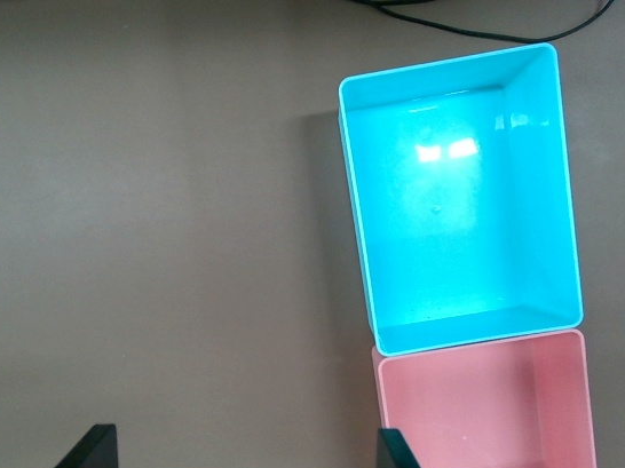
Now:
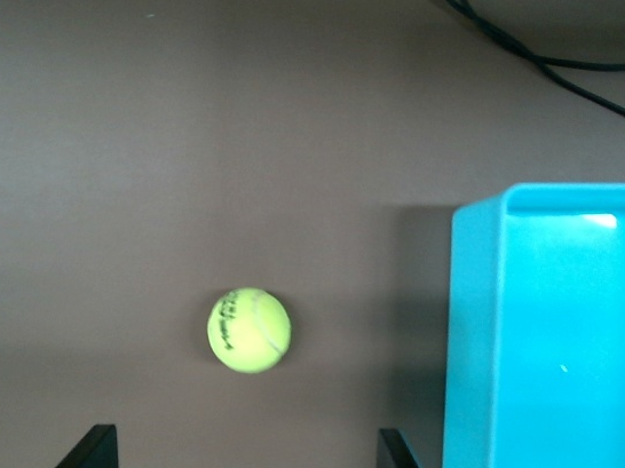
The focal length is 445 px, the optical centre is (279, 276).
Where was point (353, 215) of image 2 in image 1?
[270, 133]
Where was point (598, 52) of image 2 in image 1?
out of view
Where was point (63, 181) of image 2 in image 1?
[81, 145]
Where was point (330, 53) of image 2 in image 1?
[236, 28]
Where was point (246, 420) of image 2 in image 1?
[225, 284]
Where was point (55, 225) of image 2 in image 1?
[81, 175]
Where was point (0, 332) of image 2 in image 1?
[58, 250]
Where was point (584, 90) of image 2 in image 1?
[412, 17]
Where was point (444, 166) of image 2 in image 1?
[326, 88]
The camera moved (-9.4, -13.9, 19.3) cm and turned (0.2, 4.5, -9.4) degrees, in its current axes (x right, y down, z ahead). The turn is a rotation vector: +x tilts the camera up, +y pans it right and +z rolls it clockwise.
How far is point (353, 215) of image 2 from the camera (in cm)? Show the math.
Match in image 1: (270, 133)
Lens distortion: small
Corrected for the turn = (270, 133) rotated by (-0.2, -4.5, 9.4) degrees = (259, 132)
Shift in x = 259 - 353 = -94 px
Pixels from centre = 259 - 279 = -20 px
Depth = (focal length · move right - pixels from centre · move ahead) / shift = (445 · (-9.4) - (-20) · 19.3) / (-94) = (-4183 - (-386)) / (-94) = -3797 / (-94) = 40.4 cm
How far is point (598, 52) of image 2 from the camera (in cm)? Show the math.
Match in image 1: out of view, so can't triangulate
Estimated depth ≈ 39.6 cm
